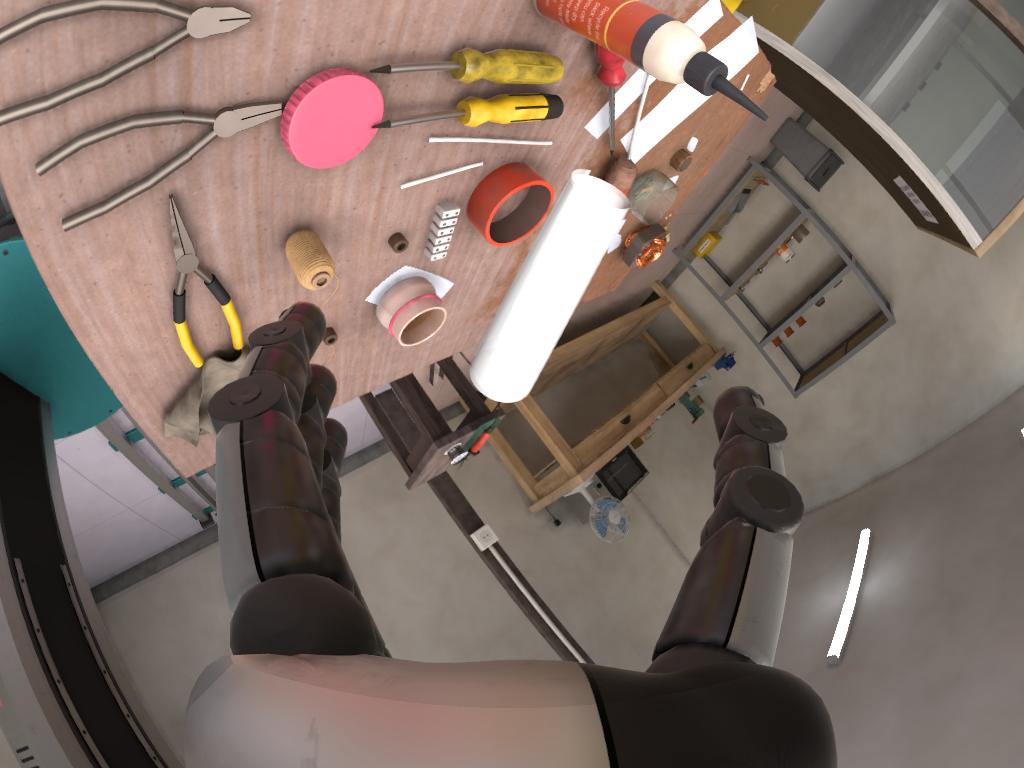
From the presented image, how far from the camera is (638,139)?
42.3 cm

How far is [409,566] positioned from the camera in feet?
6.705

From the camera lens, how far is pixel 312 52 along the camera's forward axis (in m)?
0.153

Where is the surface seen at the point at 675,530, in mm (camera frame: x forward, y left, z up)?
(2816, -1234, -1106)

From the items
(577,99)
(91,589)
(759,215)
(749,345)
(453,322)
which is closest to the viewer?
(577,99)

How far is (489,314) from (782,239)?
8.784 ft

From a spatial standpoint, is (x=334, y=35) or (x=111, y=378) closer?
(x=334, y=35)

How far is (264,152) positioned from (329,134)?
0.139ft

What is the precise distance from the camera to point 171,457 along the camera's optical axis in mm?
338

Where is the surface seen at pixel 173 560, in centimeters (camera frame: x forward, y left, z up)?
(150.2, 176.7, -92.2)

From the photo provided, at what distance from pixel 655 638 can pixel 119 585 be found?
325.5 centimetres

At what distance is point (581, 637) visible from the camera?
84.51 inches

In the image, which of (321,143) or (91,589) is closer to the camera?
(321,143)

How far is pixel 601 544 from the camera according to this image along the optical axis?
8.339ft

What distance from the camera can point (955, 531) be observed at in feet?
4.300

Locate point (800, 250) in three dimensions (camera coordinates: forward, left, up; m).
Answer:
(2.548, -2.244, 1.038)

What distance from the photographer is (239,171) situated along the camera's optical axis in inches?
7.30

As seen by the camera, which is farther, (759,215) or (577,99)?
(759,215)

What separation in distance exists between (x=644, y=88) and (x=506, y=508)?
236.9 centimetres

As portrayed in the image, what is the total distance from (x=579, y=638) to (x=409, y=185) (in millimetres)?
2551

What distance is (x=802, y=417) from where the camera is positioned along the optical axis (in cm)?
300.6

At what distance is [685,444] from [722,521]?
358.8cm

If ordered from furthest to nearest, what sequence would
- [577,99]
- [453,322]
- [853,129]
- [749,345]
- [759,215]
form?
[749,345] > [759,215] > [853,129] > [453,322] > [577,99]
